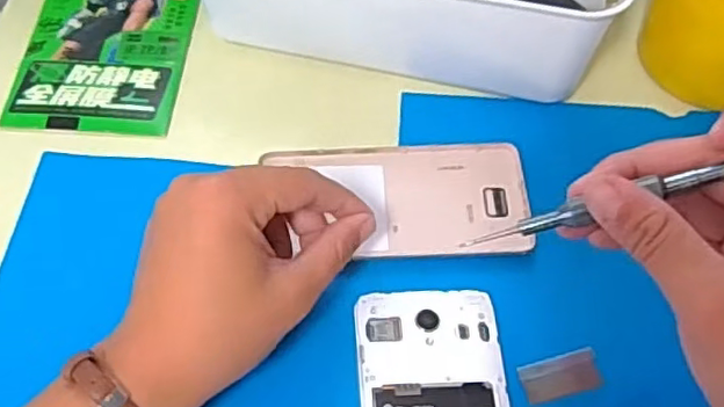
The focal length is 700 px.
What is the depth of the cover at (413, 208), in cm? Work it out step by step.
Endpoints: (259, 162), (518, 153)
Actual span: about 14.4 cm
Apparent span = sqrt((518 - 259)^2 + (162 - 153)^2) = 259 px
Depth = focal length * actual span / apparent span = 700 * 14.4 / 259 = 38.9 cm
